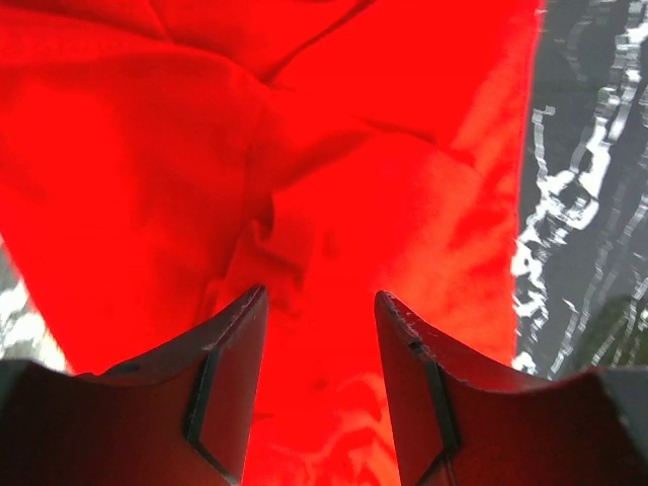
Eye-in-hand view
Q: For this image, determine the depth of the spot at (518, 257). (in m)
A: It's roughly 0.233 meters from the lens.
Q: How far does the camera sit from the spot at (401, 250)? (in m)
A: Roughly 0.180 meters.
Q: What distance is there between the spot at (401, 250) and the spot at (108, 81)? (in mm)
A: Close to 129 millimeters.
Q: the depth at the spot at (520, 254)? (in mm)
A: Maybe 232 millimeters.
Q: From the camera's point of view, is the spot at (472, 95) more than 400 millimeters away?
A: No.
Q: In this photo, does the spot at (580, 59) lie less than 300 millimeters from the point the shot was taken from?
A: Yes.
